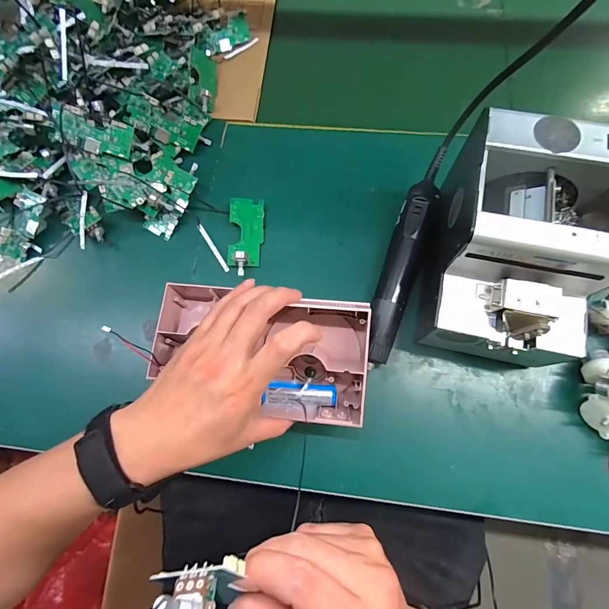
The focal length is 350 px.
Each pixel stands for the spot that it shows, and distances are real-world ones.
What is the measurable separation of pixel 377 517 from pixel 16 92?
686mm

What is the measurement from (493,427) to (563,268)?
17.5 centimetres

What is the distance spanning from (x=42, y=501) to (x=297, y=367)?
207mm

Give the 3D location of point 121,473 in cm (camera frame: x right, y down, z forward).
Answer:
(-12.3, 11.3, 23.7)

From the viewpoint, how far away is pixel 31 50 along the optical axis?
1.288 feet

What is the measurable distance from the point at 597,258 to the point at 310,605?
292 millimetres

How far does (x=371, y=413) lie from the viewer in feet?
1.230

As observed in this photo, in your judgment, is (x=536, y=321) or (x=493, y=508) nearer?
(x=536, y=321)

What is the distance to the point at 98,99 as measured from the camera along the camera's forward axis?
41.3 cm

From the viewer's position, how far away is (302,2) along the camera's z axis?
55.0 cm

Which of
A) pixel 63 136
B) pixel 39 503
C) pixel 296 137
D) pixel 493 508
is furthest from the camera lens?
pixel 296 137

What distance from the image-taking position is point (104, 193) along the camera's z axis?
16.23 inches

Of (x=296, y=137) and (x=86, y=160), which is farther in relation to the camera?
(x=296, y=137)

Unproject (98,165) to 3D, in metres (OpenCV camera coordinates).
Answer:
(-0.246, -0.166, 0.423)

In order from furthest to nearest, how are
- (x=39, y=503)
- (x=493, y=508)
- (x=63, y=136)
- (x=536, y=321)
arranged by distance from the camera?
(x=63, y=136)
(x=493, y=508)
(x=536, y=321)
(x=39, y=503)

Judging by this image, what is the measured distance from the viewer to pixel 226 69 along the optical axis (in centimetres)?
51.1

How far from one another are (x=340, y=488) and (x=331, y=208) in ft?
1.040

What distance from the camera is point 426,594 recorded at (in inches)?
16.65

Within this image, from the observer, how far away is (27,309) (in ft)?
1.455

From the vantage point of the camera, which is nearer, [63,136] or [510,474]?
[510,474]

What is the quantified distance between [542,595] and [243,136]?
126.6cm

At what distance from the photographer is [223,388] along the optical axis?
247mm

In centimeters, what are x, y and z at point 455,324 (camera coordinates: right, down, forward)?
(13.4, 1.8, 31.2)
